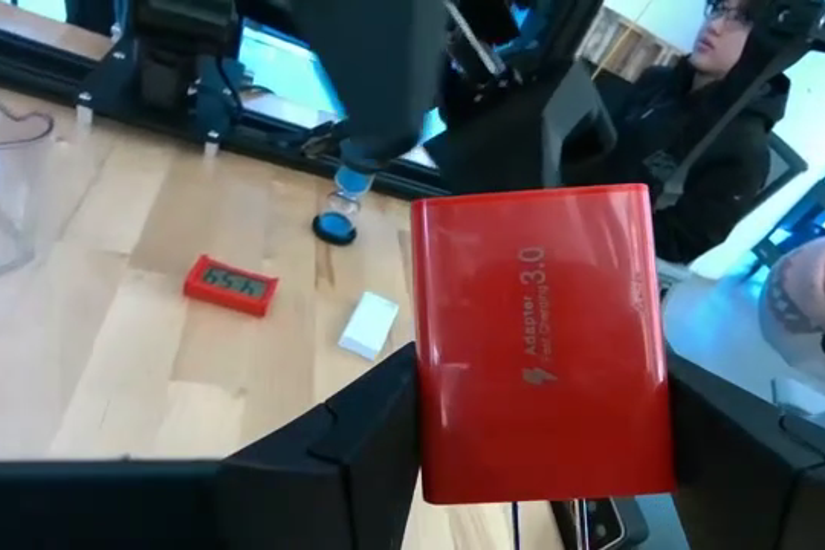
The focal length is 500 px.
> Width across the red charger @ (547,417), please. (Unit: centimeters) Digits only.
4.4
